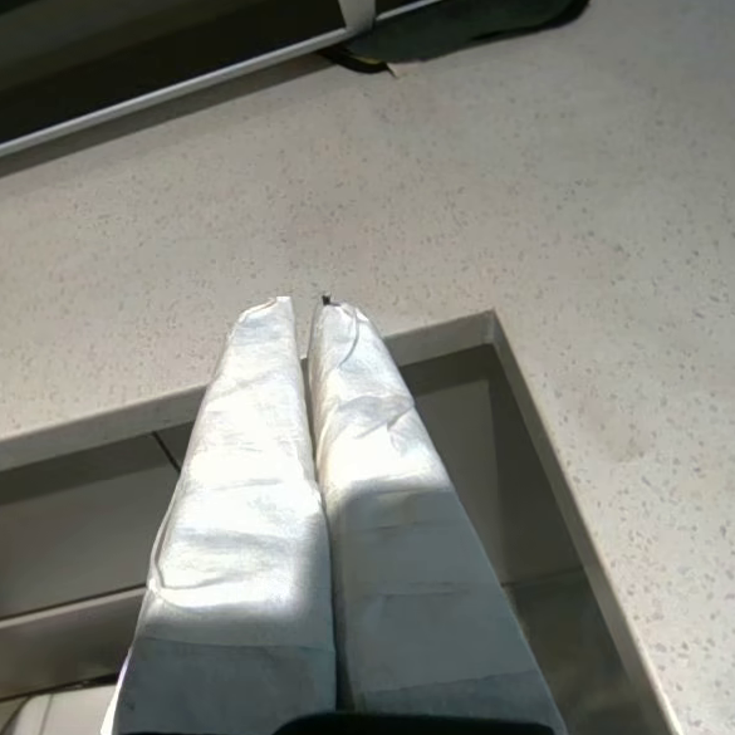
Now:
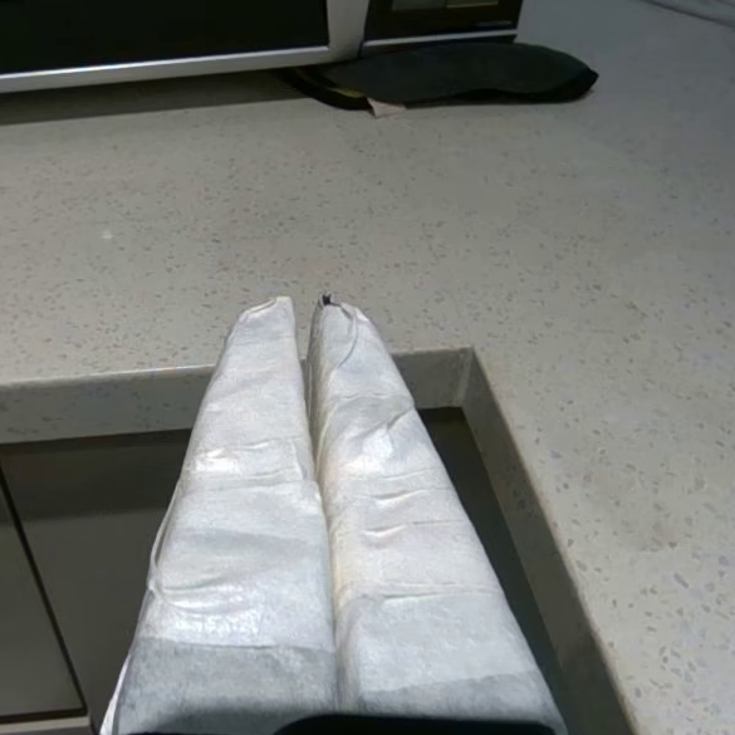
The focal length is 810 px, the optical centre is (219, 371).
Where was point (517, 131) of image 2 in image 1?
[521, 71]
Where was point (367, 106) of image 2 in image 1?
[387, 68]
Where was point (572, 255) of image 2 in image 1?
[570, 205]
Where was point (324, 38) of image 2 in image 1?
[339, 20]
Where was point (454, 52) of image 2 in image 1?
[457, 4]
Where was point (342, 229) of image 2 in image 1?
[381, 211]
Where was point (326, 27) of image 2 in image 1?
[339, 10]
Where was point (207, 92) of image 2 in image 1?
[248, 76]
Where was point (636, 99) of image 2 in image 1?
[630, 8]
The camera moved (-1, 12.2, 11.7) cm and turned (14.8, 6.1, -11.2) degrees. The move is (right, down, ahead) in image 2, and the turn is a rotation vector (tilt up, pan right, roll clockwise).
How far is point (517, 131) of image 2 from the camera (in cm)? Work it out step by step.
In image 1: (521, 71)
Lens distortion: small
With the camera's turn undone = (521, 71) rotated by (-14.8, -6.1, 11.2) degrees = (442, 348)
Shift in y = 348 - 131 = 217 px
Pixels from centre = 348 - 371 = -23 px
Depth = (focal length * move down - pixels from centre * move ahead) / shift = (810 * 12.2 - (-23) * 11.7) / 217 = (9882 - (-269.1)) / 217 = 10151.1 / 217 = 46.8 cm
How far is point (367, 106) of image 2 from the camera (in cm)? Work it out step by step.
In image 1: (387, 68)
Lens distortion: small
With the camera's turn undone = (387, 68) rotated by (-14.8, -6.1, 11.2) degrees = (324, 319)
Shift in y = 319 - 106 = 213 px
Pixels from centre = 319 - 371 = -52 px
Depth = (focal length * move down - pixels from centre * move ahead) / shift = (810 * 12.2 - (-52) * 11.7) / 213 = (9882 - (-608.4)) / 213 = 10490.4 / 213 = 49.3 cm
